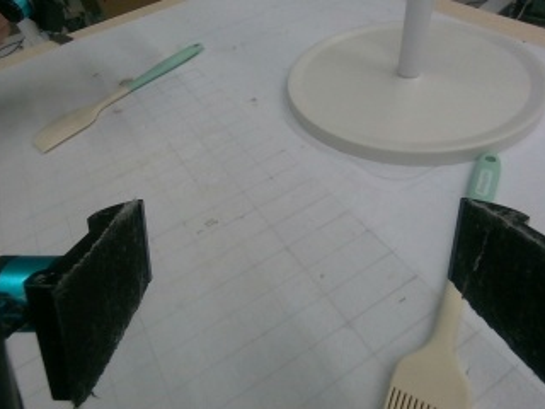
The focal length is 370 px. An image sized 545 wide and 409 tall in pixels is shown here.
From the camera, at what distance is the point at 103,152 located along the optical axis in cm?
31.8

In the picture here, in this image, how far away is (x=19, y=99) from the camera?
0.404m

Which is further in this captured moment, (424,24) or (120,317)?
(424,24)

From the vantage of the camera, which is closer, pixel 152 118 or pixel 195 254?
pixel 195 254

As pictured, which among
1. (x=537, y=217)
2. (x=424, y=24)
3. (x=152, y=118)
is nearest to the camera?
(x=537, y=217)

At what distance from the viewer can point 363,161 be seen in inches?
10.64

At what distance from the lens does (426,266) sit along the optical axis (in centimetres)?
20.9

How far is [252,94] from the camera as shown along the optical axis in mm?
350

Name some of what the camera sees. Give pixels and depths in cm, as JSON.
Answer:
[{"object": "green-handled cream slotted turner", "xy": [435, 362], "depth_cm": 16.8}]

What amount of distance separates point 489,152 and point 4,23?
1.347ft

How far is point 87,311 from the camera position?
69mm

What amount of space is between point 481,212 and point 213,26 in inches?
18.12

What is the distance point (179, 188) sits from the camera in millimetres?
275

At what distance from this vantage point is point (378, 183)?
25.4 cm

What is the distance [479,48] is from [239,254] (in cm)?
28.5

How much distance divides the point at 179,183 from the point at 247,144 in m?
0.064

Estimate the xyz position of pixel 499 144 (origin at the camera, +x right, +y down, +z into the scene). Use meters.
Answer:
(0.154, -0.041, 0.253)

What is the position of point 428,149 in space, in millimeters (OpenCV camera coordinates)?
(106, -38, 255)
